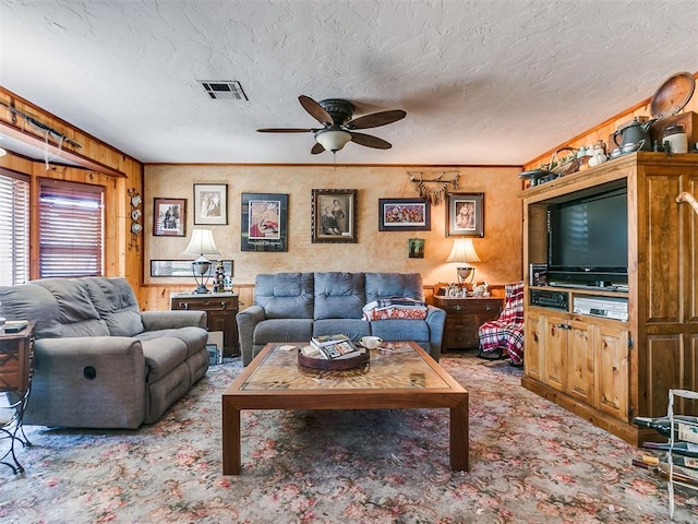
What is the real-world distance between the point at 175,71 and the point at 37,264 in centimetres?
276

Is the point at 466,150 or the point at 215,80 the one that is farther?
the point at 466,150

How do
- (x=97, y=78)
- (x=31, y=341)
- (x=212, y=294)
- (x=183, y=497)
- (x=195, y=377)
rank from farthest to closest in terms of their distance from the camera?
(x=212, y=294) → (x=195, y=377) → (x=97, y=78) → (x=31, y=341) → (x=183, y=497)

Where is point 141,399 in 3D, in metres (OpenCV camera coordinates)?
(-1.33, 0.88, 2.35)

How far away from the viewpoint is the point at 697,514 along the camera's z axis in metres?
1.56

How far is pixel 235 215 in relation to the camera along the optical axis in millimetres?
4910

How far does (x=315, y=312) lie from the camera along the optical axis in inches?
170

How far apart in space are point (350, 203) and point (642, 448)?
3.75 m

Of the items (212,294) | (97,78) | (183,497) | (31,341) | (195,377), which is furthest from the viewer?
(212,294)

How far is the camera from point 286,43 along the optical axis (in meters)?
2.21

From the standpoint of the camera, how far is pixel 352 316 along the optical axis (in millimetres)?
4297

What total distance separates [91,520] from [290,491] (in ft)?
2.71

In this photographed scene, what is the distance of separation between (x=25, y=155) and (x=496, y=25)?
4364mm

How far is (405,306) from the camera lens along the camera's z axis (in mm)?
4043

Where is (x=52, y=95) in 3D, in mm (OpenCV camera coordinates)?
(-2321, -1304, 2863)

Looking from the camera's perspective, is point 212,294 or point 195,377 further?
point 212,294

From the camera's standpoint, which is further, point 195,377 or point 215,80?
point 195,377

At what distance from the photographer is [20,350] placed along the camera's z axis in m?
2.00

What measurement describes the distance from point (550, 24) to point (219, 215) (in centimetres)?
410

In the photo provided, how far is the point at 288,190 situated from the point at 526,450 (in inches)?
155

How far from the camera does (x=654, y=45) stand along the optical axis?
2.21m

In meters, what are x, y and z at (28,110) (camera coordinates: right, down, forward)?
(-2.63, -1.24, 3.01)

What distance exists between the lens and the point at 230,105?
3090 mm
